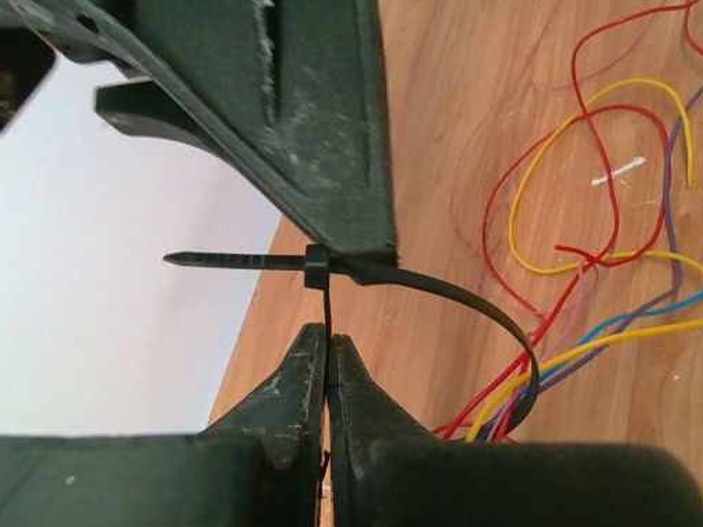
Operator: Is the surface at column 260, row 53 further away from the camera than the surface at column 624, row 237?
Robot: no
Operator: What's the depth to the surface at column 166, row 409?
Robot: 55.3 cm
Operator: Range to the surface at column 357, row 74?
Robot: 11.1 cm
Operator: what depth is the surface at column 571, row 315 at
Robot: 24.8 cm
